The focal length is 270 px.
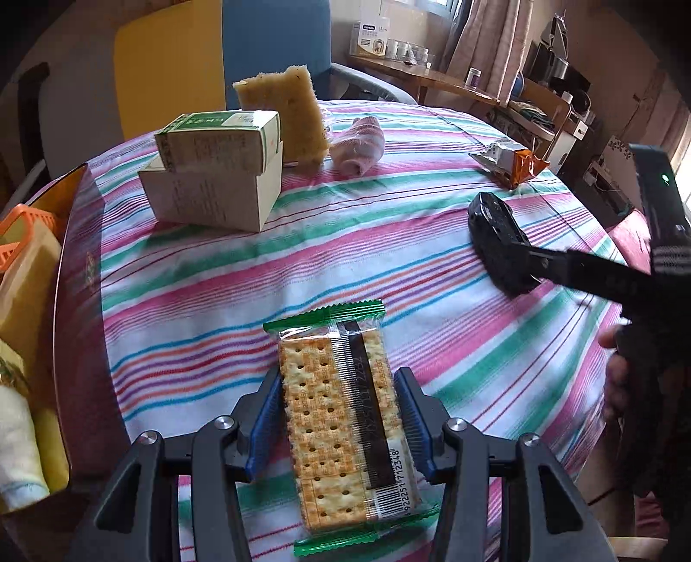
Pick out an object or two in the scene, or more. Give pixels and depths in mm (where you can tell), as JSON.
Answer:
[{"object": "container", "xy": [26, 311]}, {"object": "striped bench", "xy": [302, 260], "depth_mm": 161}, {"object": "cracker packet", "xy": [346, 426], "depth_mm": 96}]

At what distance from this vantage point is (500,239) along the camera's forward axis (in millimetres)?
162

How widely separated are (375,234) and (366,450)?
139 mm

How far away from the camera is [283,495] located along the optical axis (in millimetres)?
89

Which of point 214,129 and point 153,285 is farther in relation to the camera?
point 153,285

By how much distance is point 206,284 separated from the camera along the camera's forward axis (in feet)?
0.471

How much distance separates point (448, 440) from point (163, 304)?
0.516ft

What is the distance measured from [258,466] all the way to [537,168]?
41.6 centimetres

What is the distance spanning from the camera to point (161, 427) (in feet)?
0.312

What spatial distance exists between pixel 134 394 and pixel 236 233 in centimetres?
12.3

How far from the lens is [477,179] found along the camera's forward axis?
0.260 metres

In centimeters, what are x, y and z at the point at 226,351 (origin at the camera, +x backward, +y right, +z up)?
(-12.3, -5.6, -2.5)

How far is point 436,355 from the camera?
0.436 feet

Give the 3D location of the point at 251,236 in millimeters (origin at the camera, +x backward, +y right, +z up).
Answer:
(-169, -59, 44)

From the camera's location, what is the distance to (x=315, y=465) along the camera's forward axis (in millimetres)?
85

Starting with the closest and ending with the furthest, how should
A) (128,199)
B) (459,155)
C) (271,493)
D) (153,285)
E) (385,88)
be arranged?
(271,493) < (153,285) < (128,199) < (459,155) < (385,88)

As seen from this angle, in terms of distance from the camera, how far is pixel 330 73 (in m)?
0.667

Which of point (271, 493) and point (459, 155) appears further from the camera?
point (459, 155)
